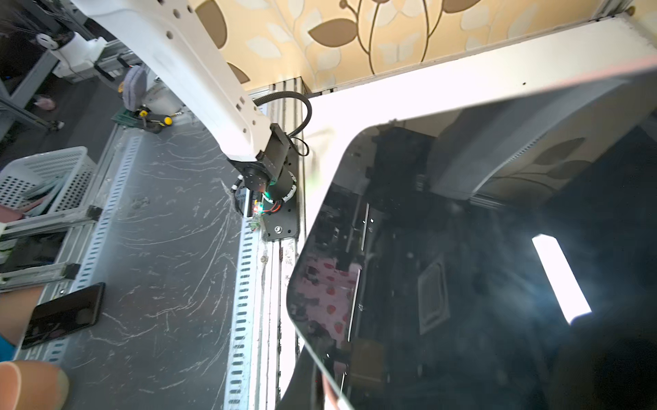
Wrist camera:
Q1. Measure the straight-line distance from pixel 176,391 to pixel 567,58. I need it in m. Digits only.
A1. 0.907

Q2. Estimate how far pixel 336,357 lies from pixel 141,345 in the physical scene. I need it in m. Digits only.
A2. 0.507

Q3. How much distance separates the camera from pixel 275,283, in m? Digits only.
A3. 0.392

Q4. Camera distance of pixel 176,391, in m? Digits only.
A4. 0.356

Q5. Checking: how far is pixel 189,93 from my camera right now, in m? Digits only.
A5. 0.245

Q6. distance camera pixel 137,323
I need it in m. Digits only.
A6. 0.415

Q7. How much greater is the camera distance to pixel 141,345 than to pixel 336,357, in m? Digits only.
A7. 0.327

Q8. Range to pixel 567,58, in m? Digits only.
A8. 0.464

